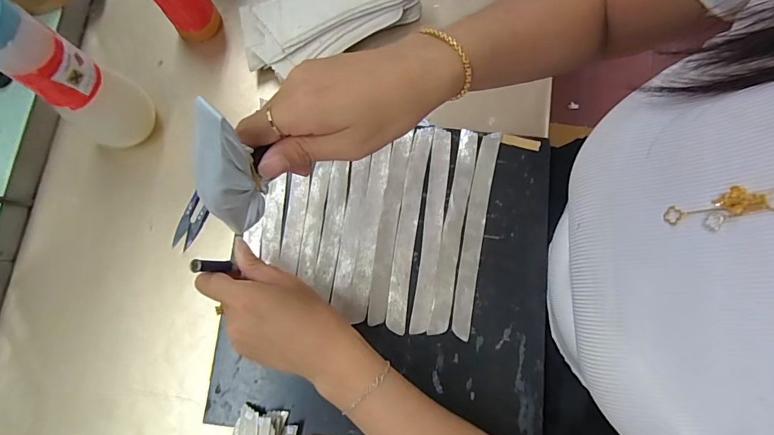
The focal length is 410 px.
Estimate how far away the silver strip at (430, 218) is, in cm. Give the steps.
Edges: (444, 129), (419, 333)
True span: about 20.0 cm
Span in pixels = sqrt((444 - 419)^2 + (333 - 129)^2) = 206 px
Distance from the camera = focal length * true span / span in pixels = 410 * 20.0 / 206 = 39.8 cm
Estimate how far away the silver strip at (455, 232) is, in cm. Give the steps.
Edges: (470, 131), (436, 334)
True span: about 20.0 cm
Span in pixels = sqrt((470 - 436)^2 + (334 - 131)^2) = 206 px
Distance from the camera = focal length * true span / span in pixels = 410 * 20.0 / 206 = 39.8 cm
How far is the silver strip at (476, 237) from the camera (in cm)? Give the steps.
Edges: (489, 134), (458, 337)
True span: about 20.0 cm
Span in pixels = sqrt((489 - 458)^2 + (337 - 134)^2) = 205 px
Distance from the camera = focal length * true span / span in pixels = 410 * 20.0 / 205 = 40.0 cm
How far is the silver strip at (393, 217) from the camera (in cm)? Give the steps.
Edges: (402, 137), (373, 326)
True span: about 18.5 cm
Span in pixels = sqrt((402 - 373)^2 + (326 - 137)^2) = 191 px
Distance from the camera = focal length * true span / span in pixels = 410 * 18.5 / 191 = 39.7 cm
